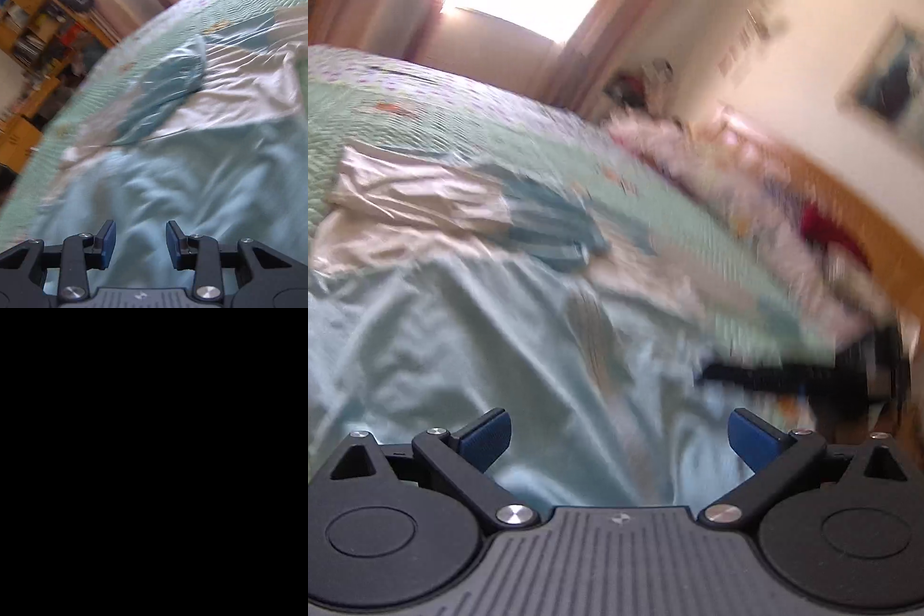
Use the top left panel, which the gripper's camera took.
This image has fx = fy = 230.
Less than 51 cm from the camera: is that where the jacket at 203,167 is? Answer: yes
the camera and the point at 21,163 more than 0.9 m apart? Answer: yes
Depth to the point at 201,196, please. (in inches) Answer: 8.1 in
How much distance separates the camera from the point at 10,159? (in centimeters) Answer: 137.0 cm
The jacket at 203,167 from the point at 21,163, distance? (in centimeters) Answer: 155.3 cm
